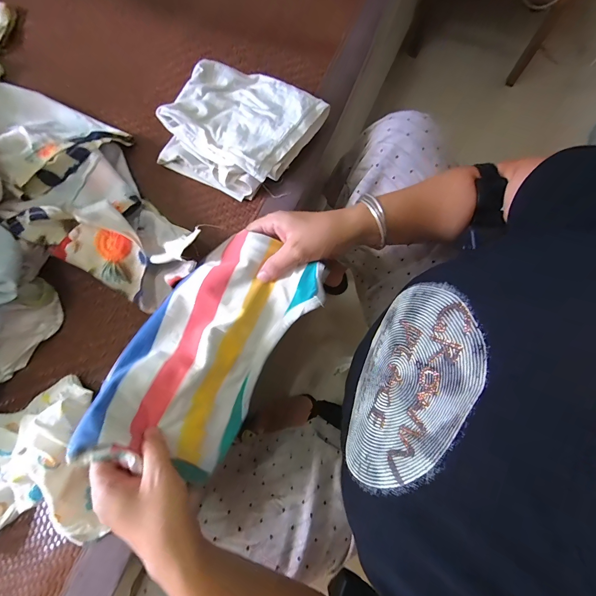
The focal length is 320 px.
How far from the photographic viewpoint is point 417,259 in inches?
18.09

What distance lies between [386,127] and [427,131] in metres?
0.056

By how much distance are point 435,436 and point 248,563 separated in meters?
0.226

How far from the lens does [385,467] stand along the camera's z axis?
0.230 metres

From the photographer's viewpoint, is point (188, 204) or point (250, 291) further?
point (188, 204)

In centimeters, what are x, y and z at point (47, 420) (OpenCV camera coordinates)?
(-25.0, 12.3, 32.7)

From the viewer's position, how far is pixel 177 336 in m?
0.350

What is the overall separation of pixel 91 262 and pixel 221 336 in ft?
0.624

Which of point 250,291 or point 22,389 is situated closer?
point 250,291

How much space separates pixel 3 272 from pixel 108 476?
0.241 m

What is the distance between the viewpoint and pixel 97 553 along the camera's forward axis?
32.7 cm

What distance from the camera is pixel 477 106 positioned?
1.448 m

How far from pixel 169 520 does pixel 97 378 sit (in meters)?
0.200

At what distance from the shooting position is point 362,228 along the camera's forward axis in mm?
333

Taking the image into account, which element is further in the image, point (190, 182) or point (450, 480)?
point (190, 182)

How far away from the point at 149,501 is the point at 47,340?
26.8cm

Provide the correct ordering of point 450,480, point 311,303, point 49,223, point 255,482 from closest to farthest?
point 450,480 < point 311,303 < point 49,223 < point 255,482

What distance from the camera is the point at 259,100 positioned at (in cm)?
44.5

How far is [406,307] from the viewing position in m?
0.282

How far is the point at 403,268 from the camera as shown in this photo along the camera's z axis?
468 millimetres

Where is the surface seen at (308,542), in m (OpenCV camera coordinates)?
(0.014, 0.300, 0.388)

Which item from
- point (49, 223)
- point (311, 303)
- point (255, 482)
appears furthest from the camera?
point (255, 482)

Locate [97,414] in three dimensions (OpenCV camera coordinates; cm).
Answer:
(-17.7, 10.4, 28.8)
